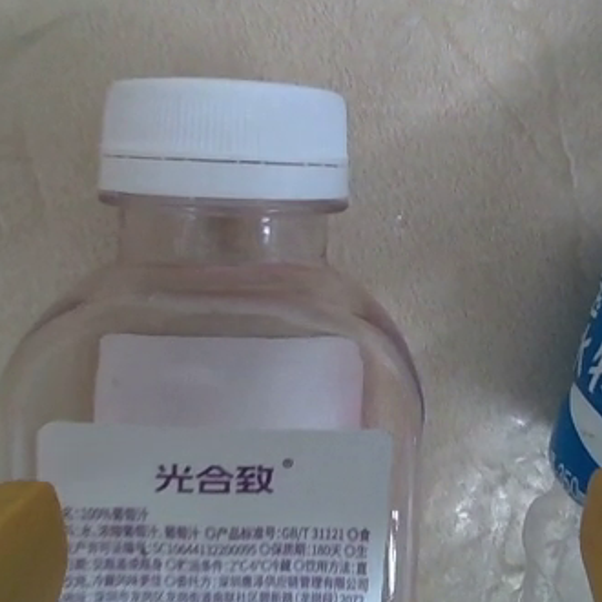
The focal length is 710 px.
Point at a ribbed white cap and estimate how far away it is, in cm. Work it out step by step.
Position in the image: (181, 137)
Edges: (103, 135), (345, 143)
Size in pixels = sqrt((345 - 103)^2 + (143 - 135)^2) = 242 px
Real size ≈ 3.6 cm
Depth = focal length * real size / size in pixels = 710 * 3.6 / 242 = 10.6 cm
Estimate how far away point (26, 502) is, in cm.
8.4
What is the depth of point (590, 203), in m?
0.146
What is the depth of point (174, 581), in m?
0.108
